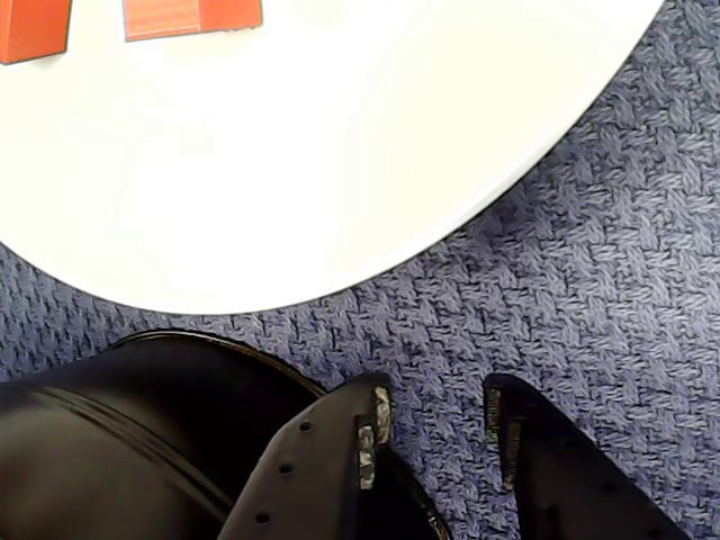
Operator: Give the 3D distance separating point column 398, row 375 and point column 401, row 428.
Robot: Best guess: 1.6 cm.
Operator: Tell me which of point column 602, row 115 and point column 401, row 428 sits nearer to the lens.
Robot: Point column 602, row 115 sits closer.
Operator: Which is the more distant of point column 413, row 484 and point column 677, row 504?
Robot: I think point column 413, row 484.
